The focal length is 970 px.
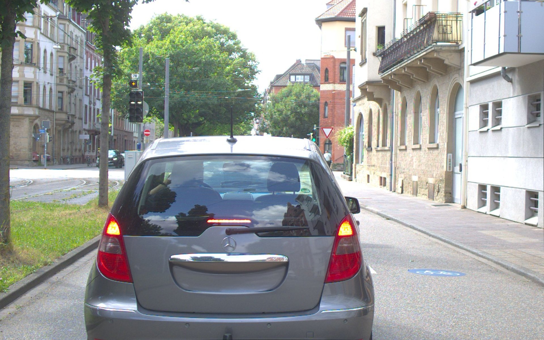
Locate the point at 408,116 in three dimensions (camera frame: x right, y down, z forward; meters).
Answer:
(5.46, -1.96, 38.39)

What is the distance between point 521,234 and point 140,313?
14312mm

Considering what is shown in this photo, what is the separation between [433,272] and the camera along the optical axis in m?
12.7

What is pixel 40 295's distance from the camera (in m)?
10.2

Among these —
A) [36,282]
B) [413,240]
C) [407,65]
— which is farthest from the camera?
[407,65]

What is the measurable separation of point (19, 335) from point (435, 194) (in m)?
25.7

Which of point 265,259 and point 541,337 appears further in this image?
point 541,337

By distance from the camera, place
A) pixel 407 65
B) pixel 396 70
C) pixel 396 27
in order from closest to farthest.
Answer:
pixel 407 65 → pixel 396 70 → pixel 396 27

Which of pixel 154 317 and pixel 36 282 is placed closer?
pixel 154 317

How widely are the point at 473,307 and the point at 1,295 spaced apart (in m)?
4.71

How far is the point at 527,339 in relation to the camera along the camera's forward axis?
26.6 feet

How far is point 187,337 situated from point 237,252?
55cm

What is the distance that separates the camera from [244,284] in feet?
18.1

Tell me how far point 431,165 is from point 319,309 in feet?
92.5

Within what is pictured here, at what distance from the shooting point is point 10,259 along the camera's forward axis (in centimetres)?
1178

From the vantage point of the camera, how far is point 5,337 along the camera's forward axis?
7.83m

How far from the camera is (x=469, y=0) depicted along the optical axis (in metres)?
27.8

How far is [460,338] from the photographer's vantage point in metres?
8.13

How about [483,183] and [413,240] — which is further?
[483,183]

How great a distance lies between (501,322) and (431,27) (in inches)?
849

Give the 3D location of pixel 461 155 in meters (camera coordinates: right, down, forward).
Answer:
(5.79, -0.32, 29.44)

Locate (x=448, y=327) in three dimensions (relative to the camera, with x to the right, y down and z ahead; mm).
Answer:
(1585, 1415, 8606)

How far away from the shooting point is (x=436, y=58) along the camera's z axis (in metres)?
29.6
